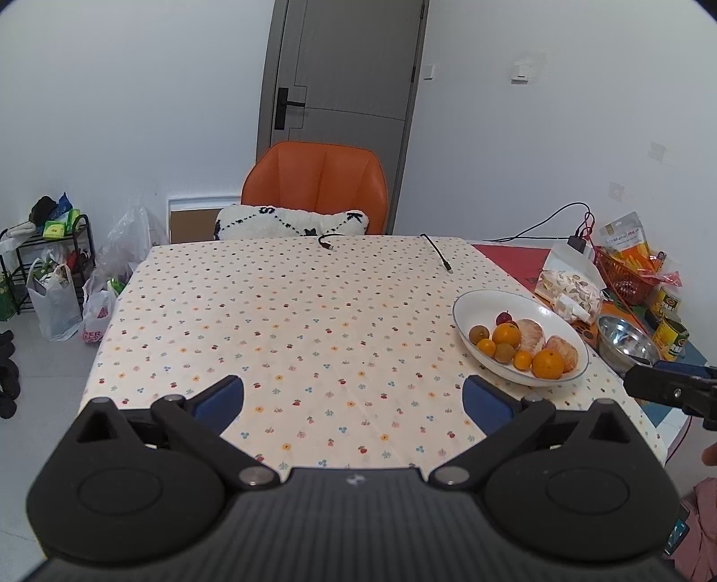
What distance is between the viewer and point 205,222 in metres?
1.574

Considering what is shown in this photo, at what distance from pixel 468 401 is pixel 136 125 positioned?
6.127 ft

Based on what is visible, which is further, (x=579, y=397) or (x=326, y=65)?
(x=326, y=65)

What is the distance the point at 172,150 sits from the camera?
4.631 ft

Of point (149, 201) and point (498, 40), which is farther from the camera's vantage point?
point (149, 201)

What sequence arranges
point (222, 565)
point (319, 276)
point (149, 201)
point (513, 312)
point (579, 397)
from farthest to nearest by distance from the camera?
point (149, 201) → point (319, 276) → point (513, 312) → point (579, 397) → point (222, 565)

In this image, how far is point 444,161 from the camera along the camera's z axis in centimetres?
153.8

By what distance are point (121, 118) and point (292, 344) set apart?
1.697 meters

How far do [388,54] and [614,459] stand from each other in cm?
203.1

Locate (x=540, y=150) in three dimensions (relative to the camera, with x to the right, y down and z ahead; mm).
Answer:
(673, -542, 990)

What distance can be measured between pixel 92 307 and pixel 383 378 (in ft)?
4.808

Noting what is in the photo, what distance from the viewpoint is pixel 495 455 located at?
65 mm

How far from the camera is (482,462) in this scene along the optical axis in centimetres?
6.3

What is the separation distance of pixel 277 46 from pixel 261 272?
1.491 metres

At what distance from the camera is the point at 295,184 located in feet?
3.405

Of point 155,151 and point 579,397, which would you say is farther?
point 155,151

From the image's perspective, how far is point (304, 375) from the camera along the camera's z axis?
33.8cm

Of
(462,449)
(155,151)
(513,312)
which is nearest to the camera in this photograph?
(462,449)

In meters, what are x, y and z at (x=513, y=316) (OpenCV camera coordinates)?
(0.241, 0.027, 0.469)

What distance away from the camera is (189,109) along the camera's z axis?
1335 mm

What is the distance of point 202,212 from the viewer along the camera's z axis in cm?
155.0

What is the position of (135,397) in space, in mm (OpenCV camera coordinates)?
(-217, 97, 266)

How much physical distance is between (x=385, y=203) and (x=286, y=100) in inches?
39.44
